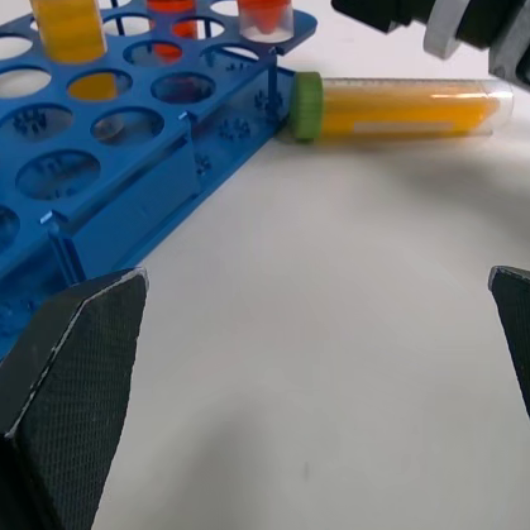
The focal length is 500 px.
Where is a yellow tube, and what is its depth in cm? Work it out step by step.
Location: (400, 108)
Opposite edges: (290, 107), (510, 107)
Size in pixels = 510 - 290 = 220 px
Physical size ≈ 11.8 cm
Depth = focal length * physical size / size in pixels = 500 * 11.8 / 220 = 26.8 cm
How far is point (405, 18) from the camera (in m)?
0.203
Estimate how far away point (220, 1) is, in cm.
28.8
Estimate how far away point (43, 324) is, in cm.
6.9
